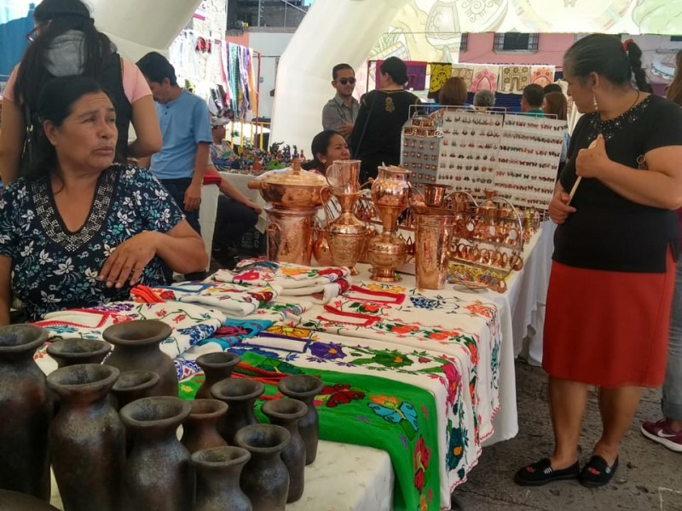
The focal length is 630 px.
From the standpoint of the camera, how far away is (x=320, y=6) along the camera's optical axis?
24.5ft

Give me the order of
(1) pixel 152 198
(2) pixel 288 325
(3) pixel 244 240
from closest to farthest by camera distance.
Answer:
(2) pixel 288 325, (1) pixel 152 198, (3) pixel 244 240

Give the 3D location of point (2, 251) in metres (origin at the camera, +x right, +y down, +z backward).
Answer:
(-0.90, -0.01, -1.67)

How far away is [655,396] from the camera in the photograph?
327 centimetres

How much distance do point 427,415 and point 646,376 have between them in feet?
4.11

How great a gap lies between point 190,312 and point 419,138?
1.21 metres

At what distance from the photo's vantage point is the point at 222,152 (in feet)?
19.6

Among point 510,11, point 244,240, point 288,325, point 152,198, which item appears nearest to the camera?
point 288,325

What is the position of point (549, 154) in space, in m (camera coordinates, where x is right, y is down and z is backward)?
(0.70, -0.34, -2.11)

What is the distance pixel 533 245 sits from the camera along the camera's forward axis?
2.74 metres

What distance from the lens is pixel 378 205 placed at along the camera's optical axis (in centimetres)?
198

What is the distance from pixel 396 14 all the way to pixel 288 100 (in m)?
2.02

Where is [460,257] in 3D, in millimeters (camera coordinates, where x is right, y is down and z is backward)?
(423, 8, -2209)

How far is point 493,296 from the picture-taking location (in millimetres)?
1921

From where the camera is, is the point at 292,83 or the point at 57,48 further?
the point at 292,83

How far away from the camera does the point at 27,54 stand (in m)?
2.05

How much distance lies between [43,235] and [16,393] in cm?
113

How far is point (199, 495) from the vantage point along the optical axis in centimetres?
60

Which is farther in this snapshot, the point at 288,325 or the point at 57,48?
the point at 57,48

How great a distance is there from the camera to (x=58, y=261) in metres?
1.63

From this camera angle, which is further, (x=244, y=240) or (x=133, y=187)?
(x=244, y=240)

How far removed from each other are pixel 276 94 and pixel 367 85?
1.23 metres

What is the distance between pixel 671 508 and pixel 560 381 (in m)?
0.62
